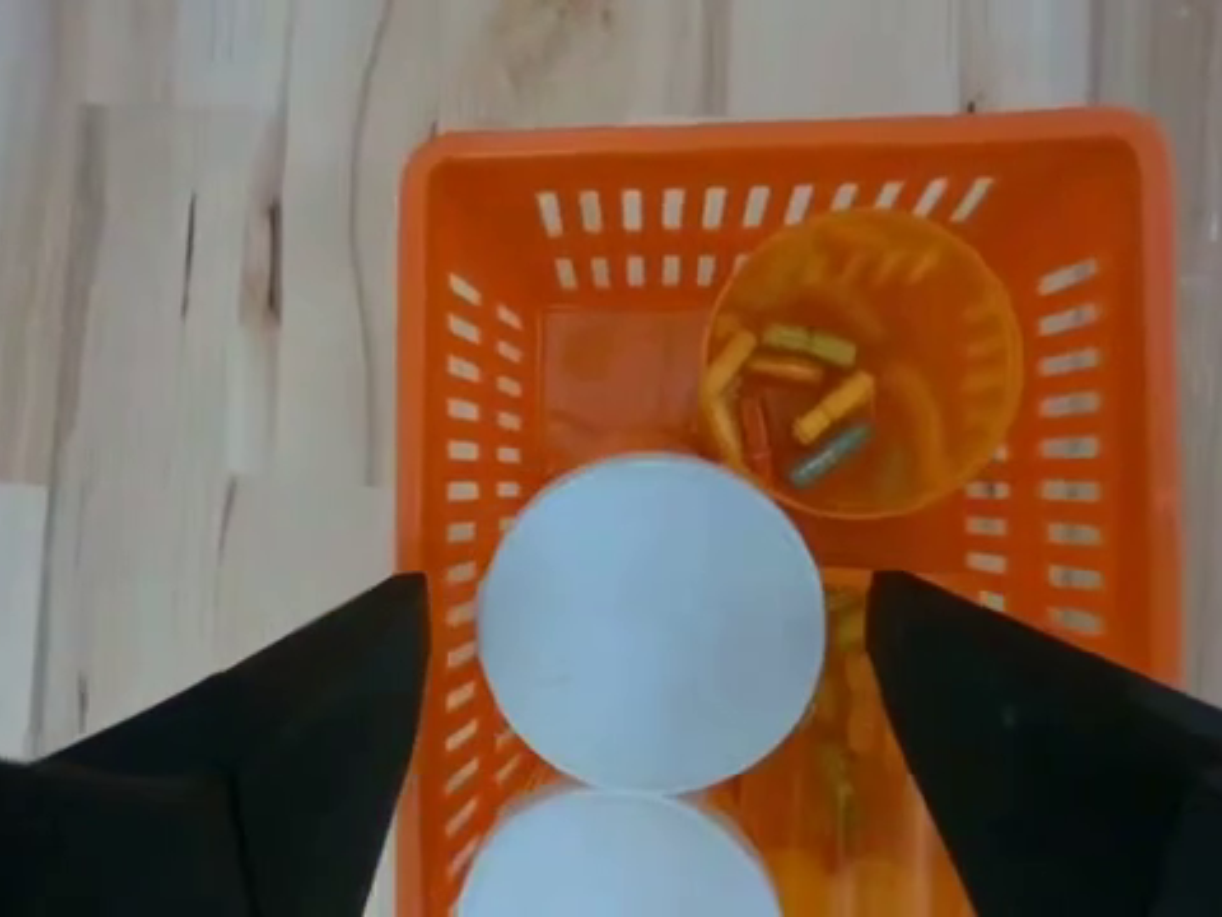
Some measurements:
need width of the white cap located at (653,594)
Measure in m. 0.044
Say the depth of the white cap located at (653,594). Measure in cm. 10.4
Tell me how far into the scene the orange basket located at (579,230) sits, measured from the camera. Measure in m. 0.143
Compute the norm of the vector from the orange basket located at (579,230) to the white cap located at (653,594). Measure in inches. 2.7
